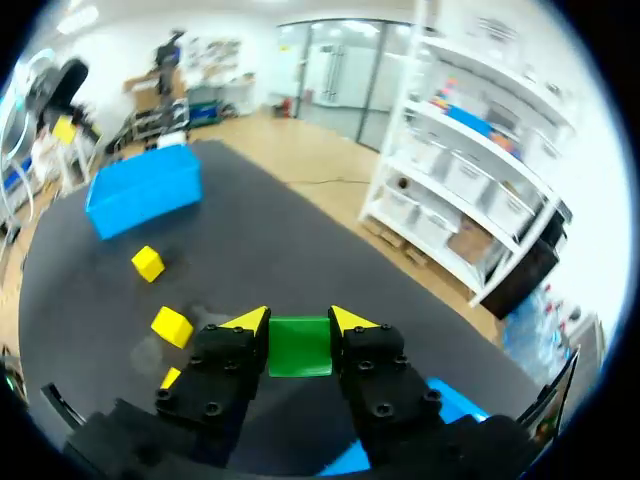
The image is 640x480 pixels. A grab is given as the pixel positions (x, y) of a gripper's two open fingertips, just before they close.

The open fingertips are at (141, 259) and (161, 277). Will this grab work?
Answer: Yes

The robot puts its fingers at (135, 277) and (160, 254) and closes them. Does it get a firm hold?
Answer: Yes

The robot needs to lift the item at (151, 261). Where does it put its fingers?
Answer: [[128, 280], [174, 255]]

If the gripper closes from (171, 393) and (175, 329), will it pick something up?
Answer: No

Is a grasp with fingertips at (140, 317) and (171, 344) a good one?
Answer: No

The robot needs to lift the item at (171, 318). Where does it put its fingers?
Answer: [[167, 304], [183, 361]]

